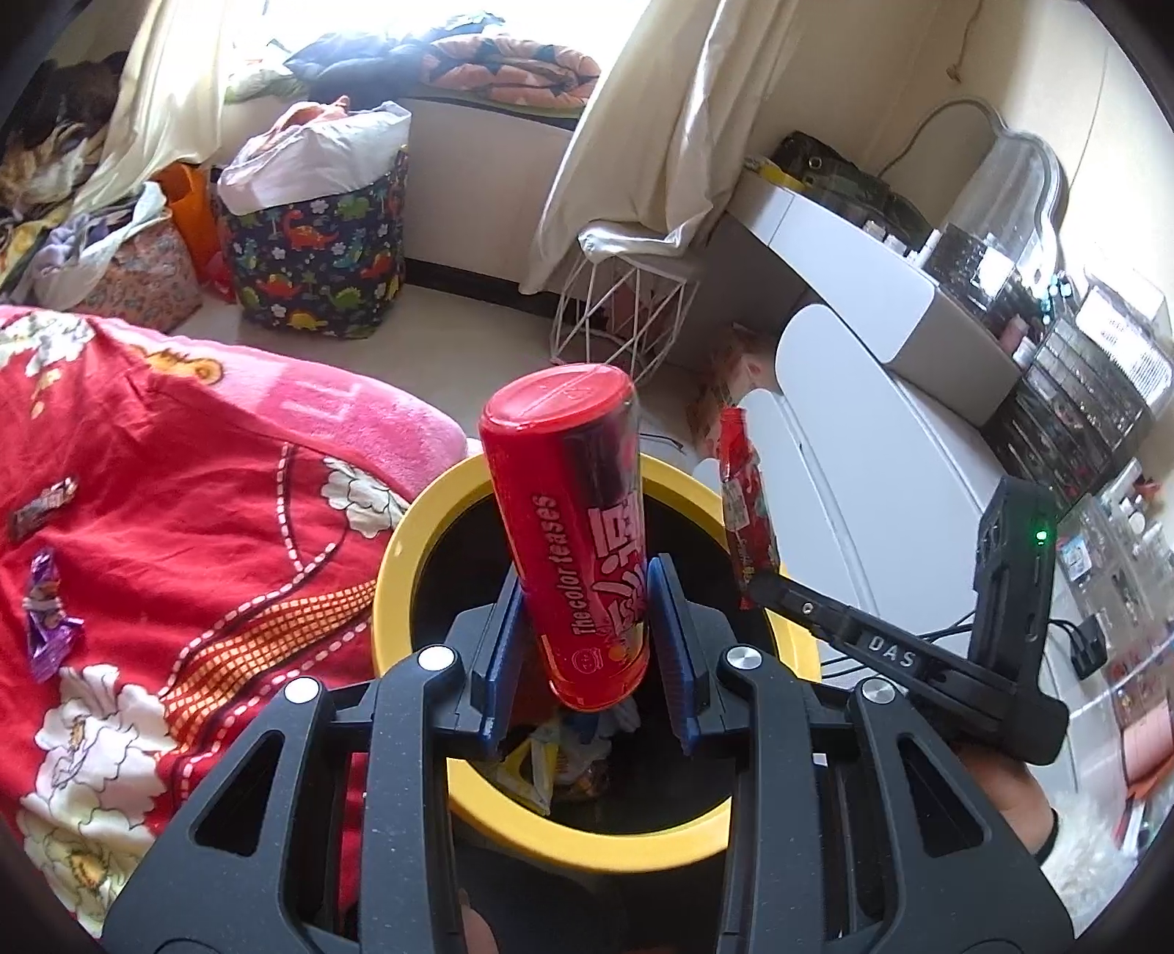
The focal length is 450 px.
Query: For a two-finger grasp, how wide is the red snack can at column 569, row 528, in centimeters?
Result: 2.9 cm
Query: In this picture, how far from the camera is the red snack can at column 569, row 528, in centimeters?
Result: 8.6 cm
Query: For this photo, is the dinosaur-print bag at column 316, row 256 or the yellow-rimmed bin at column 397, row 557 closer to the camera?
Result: the yellow-rimmed bin
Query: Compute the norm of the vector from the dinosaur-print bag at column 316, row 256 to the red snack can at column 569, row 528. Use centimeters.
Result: 112.8 cm
